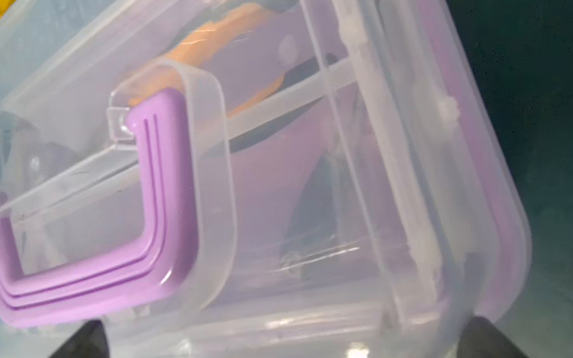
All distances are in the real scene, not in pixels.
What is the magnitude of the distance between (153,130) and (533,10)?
0.165 metres

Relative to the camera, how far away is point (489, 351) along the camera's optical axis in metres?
0.091

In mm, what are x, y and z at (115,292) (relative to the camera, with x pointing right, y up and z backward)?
(-57, -34, -136)

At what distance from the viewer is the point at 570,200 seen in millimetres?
172

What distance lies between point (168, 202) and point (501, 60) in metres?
0.153

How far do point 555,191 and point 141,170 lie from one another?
165 mm

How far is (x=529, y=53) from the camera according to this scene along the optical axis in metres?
0.174

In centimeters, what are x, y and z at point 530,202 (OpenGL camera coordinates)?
(10.3, -0.8, -17.9)

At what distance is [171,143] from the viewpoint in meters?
0.124

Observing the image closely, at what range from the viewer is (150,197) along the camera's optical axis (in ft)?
0.417

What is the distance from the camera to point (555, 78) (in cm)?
17.0

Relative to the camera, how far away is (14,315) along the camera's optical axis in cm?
16.6

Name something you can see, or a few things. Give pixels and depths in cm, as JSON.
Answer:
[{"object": "purple handle", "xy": [96, 281], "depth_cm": 14.1}]

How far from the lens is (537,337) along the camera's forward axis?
0.601 feet
